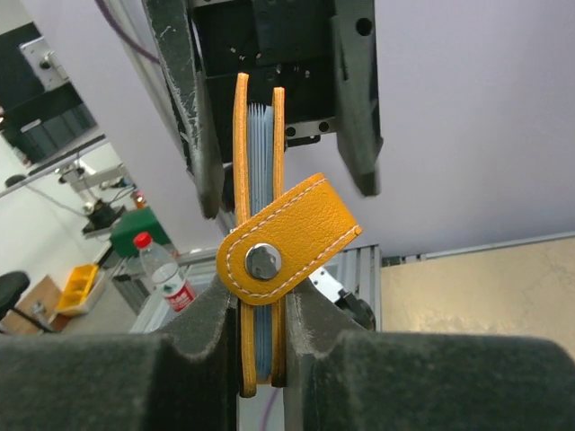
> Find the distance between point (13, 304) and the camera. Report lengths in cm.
210.2 cm.
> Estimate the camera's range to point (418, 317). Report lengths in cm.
67.4 cm.
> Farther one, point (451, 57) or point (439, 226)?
Point (439, 226).
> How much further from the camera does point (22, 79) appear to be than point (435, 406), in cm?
102.9 cm.
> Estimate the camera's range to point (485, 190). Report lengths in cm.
74.1 cm.
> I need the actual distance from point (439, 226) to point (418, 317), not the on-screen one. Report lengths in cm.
21.5 cm.
